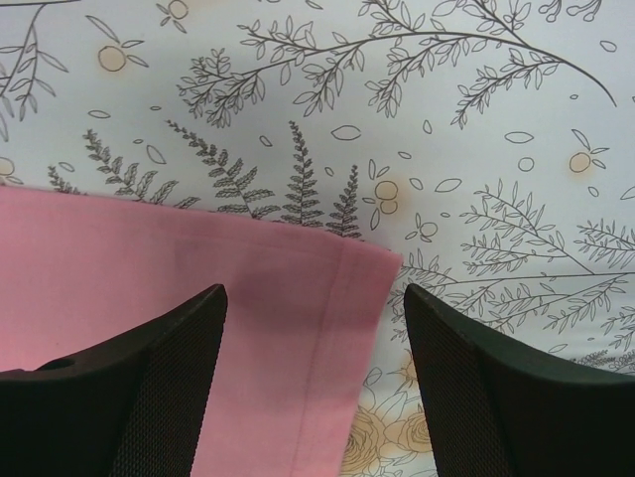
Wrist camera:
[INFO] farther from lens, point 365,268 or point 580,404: point 365,268
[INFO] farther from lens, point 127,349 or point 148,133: point 148,133
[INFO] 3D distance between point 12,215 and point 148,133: 0.06 m
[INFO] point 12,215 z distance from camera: 0.14 m
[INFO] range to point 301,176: 0.15 m
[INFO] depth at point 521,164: 0.15 m
